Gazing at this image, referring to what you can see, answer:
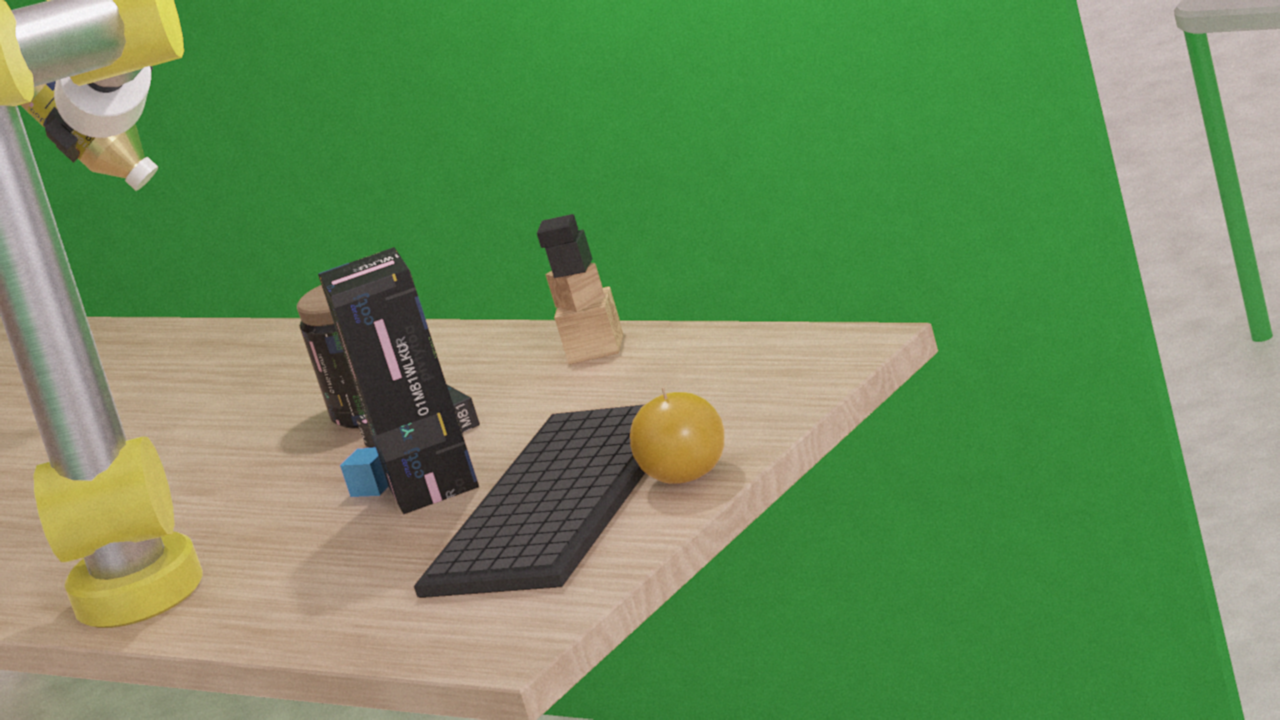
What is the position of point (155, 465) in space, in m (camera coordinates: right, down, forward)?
(-0.404, 0.088, 2.782)

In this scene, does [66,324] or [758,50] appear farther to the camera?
[758,50]

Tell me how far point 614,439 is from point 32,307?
492 millimetres

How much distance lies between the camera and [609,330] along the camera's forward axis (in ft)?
9.872

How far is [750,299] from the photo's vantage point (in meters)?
3.424

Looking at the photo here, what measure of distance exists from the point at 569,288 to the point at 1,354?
0.785m

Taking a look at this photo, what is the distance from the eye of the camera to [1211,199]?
481.5 centimetres

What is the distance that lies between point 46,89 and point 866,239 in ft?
2.670

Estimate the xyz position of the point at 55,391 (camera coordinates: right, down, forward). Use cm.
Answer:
(-47.6, 2.6, 271.6)

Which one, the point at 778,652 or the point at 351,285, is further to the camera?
the point at 778,652

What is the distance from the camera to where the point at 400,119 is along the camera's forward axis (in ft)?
11.775

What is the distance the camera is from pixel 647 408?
2.698 m

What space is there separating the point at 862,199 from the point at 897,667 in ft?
1.826

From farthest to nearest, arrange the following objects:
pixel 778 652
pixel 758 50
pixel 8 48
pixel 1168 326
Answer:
1. pixel 1168 326
2. pixel 778 652
3. pixel 758 50
4. pixel 8 48

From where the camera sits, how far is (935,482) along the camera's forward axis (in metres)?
3.396

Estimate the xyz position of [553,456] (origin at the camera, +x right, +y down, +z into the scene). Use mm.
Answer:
(-73, 81, 2796)

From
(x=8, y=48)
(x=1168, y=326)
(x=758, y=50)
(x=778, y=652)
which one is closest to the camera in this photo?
(x=8, y=48)

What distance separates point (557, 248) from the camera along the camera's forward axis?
2990 millimetres

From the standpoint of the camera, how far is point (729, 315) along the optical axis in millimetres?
3450

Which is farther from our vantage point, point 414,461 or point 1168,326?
point 1168,326

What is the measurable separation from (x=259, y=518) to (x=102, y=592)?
7.52 inches

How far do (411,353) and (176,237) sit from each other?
3.857 ft

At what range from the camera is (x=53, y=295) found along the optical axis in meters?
2.702
